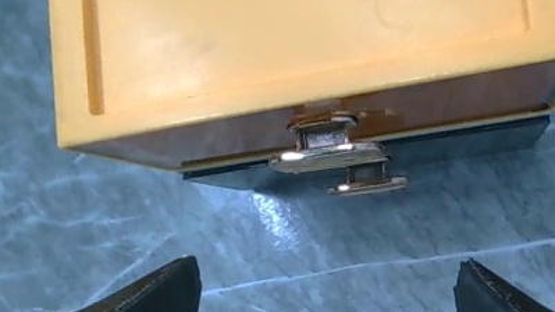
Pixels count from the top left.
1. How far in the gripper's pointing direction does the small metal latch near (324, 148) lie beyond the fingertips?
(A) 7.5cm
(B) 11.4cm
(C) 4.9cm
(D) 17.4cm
C
